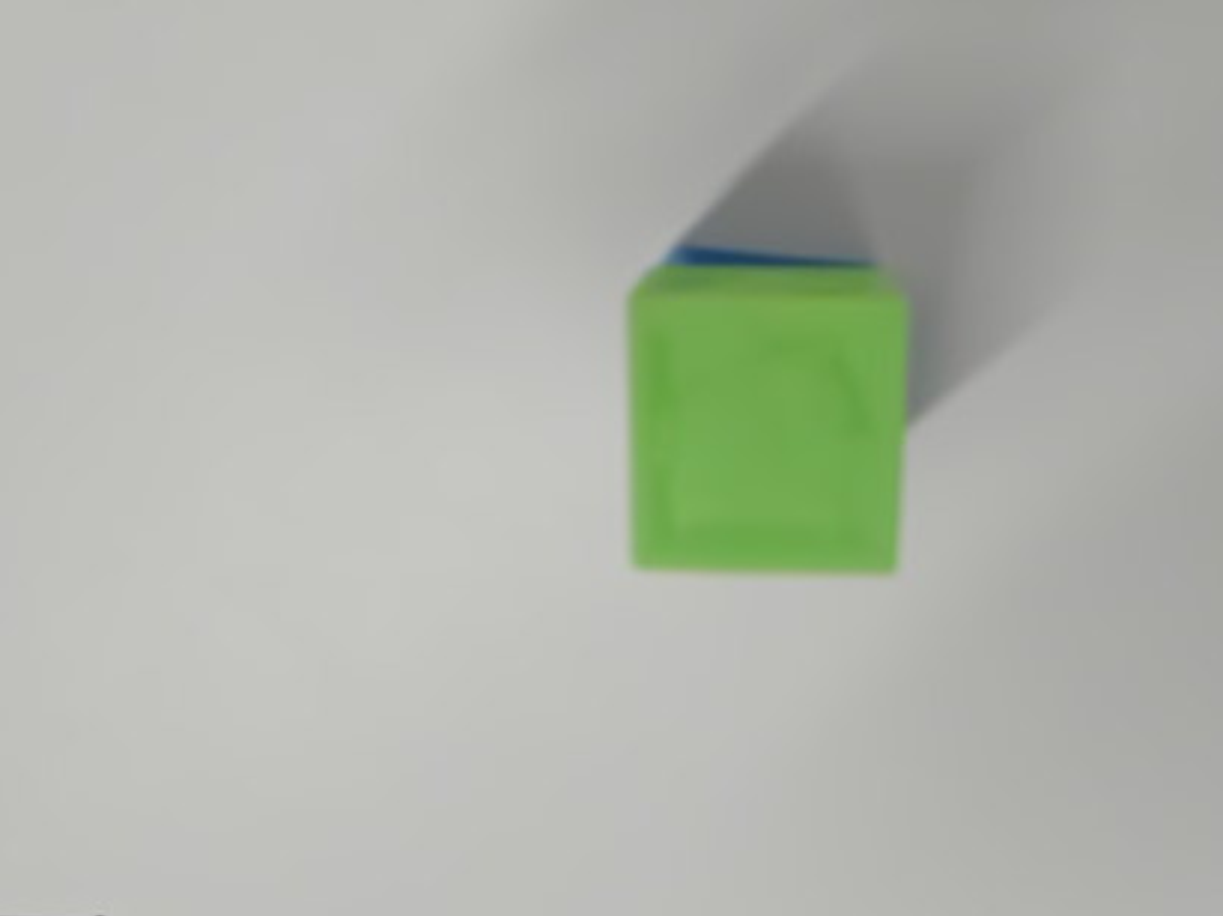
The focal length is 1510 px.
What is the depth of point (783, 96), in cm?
37.2
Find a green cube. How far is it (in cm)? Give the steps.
Position in the image: (771, 368)
Edges: (633, 419), (905, 419)
Span in the image = 905 - 633 = 272 px
Real span ≈ 5.2 cm
Depth = focal length · real span / span in the image = 1510 · 5.2 / 272 = 28.9 cm
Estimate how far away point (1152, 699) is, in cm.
42.1
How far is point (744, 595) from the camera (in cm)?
41.1
